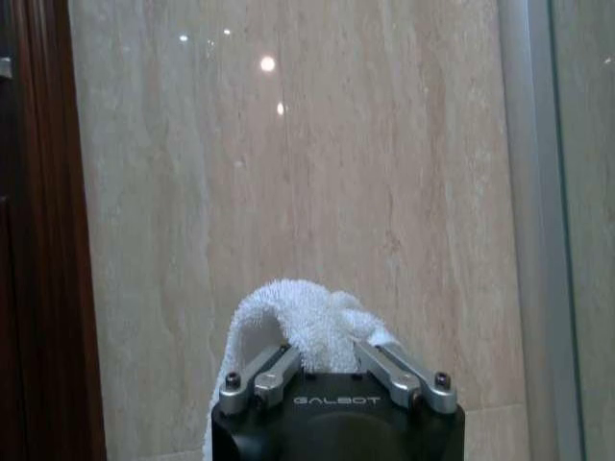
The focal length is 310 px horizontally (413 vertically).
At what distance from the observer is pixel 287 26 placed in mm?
365

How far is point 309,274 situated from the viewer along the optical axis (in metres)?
0.365

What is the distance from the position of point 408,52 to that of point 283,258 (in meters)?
0.231

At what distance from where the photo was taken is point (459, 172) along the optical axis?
36.2 centimetres

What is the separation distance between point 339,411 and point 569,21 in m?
0.382

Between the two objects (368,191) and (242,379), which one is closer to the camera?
(242,379)

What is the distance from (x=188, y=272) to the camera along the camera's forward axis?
368 mm

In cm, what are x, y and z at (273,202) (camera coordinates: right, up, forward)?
(-4.5, 2.9, 36.6)

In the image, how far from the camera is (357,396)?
12.8 cm

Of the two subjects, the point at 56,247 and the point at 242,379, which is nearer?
the point at 242,379

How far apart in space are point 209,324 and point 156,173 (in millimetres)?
148

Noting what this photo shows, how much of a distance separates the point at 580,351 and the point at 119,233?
0.513 meters

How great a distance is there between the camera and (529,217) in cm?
33.6

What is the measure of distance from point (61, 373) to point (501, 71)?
568 millimetres

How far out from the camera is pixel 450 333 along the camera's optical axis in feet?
1.193

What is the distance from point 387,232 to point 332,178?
8.1 cm

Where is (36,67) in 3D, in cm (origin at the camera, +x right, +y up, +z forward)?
(-31.5, 14.2, 35.3)

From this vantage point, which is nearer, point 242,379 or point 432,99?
point 242,379

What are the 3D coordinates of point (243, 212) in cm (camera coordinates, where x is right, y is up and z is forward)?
(-8.0, 1.9, 36.7)

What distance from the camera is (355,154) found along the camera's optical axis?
36.4cm

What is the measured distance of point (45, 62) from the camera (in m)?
0.352
